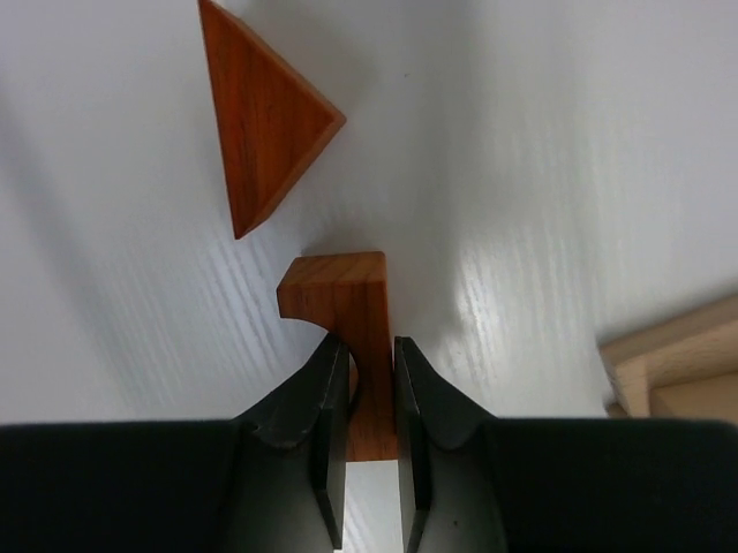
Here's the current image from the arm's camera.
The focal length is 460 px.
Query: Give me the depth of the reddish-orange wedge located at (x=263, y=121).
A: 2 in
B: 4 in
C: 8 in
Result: B
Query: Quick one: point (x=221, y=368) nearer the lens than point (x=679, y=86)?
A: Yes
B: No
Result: B
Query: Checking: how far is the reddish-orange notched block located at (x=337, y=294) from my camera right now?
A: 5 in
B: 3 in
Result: A
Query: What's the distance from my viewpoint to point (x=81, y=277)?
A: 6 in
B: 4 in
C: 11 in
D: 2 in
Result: A
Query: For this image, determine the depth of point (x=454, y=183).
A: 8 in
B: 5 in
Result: B
